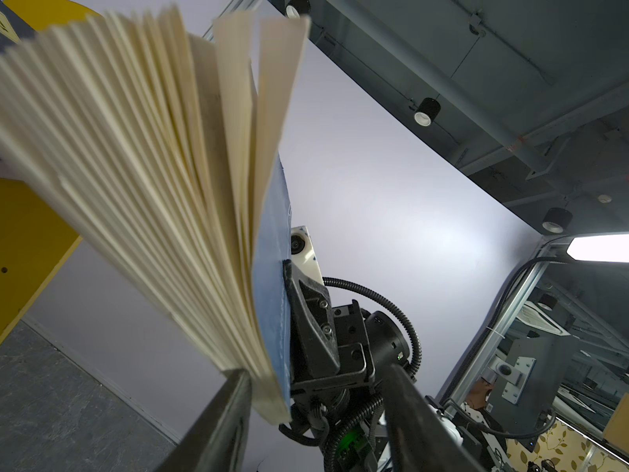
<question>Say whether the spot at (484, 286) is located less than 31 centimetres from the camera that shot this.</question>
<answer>Nope.</answer>
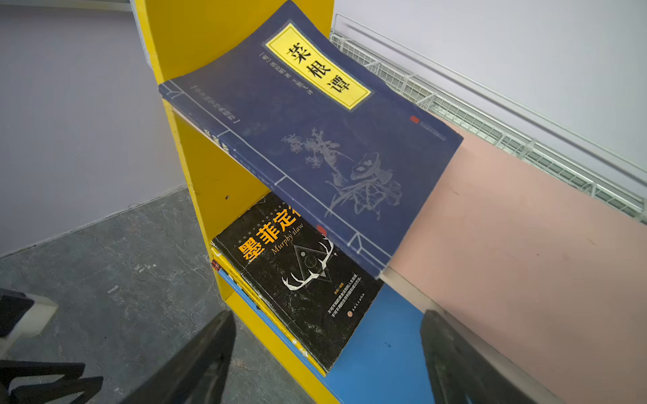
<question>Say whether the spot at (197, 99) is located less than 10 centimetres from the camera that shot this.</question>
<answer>Nope.</answer>
